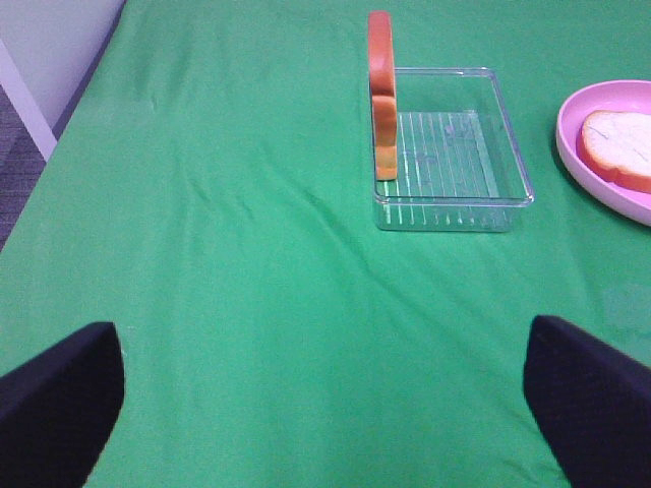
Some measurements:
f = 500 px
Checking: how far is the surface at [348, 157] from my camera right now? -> 519 millimeters
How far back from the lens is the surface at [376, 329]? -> 393 millimeters
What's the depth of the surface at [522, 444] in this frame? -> 339 millimeters
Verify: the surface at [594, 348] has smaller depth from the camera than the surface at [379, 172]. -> Yes
